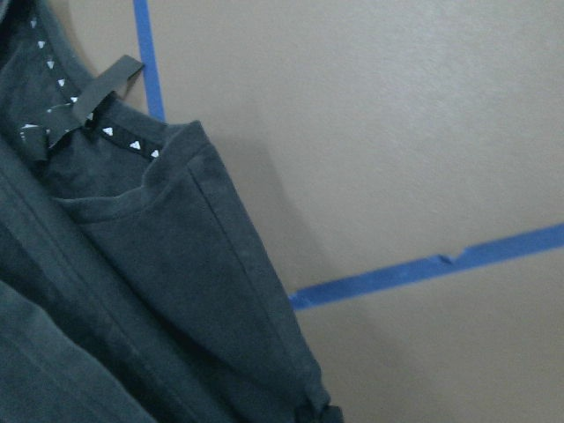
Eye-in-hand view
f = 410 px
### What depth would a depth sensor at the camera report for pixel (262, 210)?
214 mm

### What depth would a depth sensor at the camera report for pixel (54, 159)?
247 mm

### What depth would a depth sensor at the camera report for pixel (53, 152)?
248 mm

